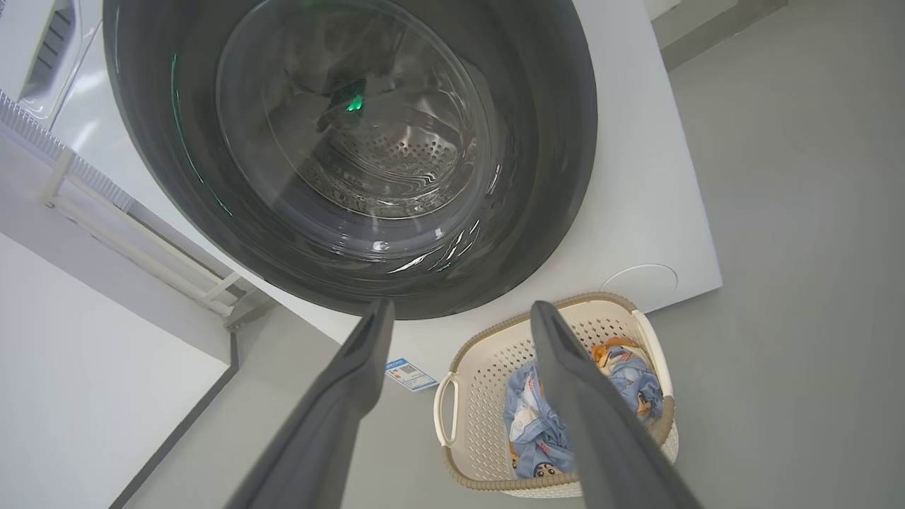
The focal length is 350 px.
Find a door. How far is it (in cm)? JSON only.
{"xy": [565, 142], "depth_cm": 32.0}
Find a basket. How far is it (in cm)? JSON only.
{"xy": [459, 452], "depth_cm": 47.9}
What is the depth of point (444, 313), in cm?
51.0
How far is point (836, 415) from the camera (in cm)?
36.0
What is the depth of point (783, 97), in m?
0.68
